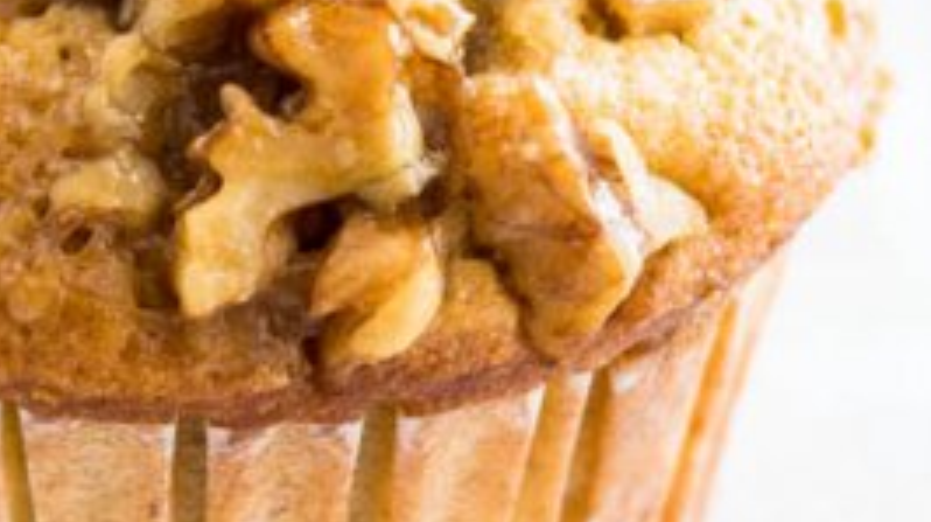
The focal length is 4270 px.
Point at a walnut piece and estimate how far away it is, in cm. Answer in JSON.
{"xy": [302, 141], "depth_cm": 23.4}
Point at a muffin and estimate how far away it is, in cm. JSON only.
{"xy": [222, 176], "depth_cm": 23.4}
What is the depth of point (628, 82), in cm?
24.5
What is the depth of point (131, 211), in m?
0.236
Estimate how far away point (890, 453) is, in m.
0.286
